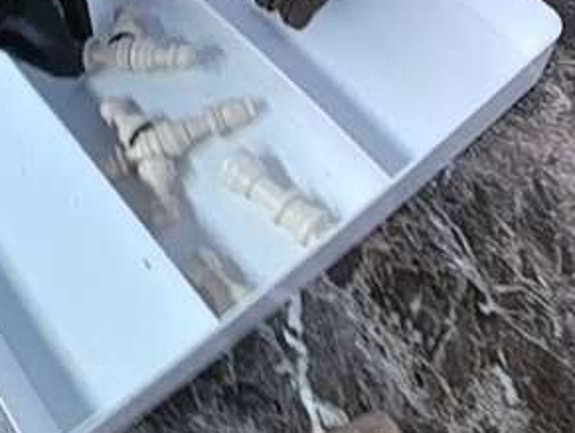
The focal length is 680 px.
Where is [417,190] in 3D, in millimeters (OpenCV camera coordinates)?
(53, -10, 272)

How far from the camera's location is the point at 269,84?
29.0 cm

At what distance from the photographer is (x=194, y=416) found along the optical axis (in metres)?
0.253

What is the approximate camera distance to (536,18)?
0.267 metres

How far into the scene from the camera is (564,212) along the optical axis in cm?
26.9

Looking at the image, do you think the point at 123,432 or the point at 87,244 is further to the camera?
the point at 87,244

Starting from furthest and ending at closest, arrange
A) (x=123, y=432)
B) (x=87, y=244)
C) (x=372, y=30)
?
(x=372, y=30) → (x=87, y=244) → (x=123, y=432)

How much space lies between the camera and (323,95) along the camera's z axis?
0.964 ft

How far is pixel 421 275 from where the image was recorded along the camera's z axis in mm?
265

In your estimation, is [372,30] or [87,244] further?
[372,30]

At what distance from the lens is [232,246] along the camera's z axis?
272 millimetres

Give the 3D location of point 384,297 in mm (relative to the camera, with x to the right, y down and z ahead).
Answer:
(38, 31, 263)

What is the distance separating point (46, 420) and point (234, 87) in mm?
163

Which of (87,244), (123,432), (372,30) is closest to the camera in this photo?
(123,432)

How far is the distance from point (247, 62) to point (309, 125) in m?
0.041

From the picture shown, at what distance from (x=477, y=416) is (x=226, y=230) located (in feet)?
0.407

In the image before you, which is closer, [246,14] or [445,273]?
[445,273]

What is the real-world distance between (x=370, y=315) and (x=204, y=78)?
12.9cm

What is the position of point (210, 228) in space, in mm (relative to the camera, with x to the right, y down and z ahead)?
(-32, 5, 276)

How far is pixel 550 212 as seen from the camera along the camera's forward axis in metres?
0.269

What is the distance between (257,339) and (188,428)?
0.044 m

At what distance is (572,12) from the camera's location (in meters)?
0.301

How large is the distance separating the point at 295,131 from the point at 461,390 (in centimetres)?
12.6
